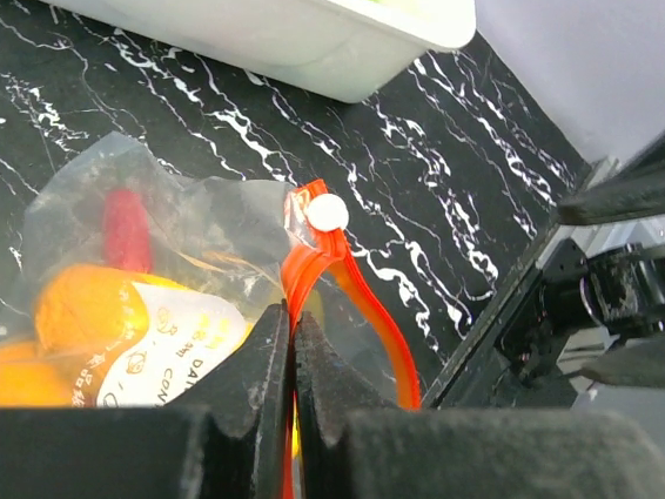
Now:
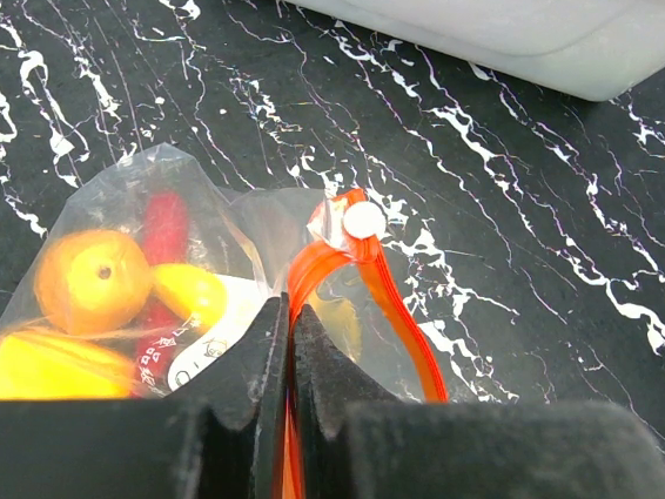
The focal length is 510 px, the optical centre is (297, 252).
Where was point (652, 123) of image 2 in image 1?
[395, 120]
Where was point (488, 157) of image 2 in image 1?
[265, 154]
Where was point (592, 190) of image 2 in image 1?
[352, 178]
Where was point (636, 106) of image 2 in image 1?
[382, 106]
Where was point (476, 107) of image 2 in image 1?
[253, 109]
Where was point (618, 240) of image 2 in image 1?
[374, 217]
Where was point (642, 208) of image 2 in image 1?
[390, 190]
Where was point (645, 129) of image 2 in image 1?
[390, 125]
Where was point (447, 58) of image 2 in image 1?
[223, 65]
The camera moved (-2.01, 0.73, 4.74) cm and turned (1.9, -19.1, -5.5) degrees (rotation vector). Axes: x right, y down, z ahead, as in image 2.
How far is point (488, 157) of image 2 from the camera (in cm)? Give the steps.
Match in image 1: (265, 154)
Lens distortion: small
Without the rotation = (265, 154) rotated by (-1.9, 19.1, 5.5) degrees = (447, 174)
Disparity in x = 447 - 488 = -41 px
Pixels from centre = 447 - 297 = 150 px
Depth = (focal length * move right - pixels from centre * move ahead) / disparity = (510 * (-2.01) - 150 * 4.74) / (-41) = (-1025.1 - 711) / (-41) = -1736.1 / (-41) = 42.3 cm
